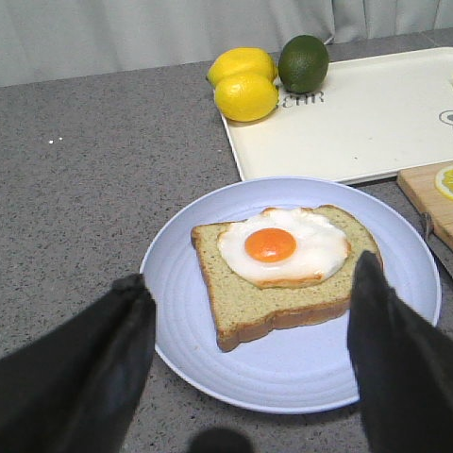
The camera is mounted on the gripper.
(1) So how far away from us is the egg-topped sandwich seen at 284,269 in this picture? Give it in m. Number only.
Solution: 0.345
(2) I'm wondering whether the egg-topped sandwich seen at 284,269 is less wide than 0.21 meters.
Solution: Yep.
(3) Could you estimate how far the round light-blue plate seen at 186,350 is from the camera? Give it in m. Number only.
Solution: 0.321
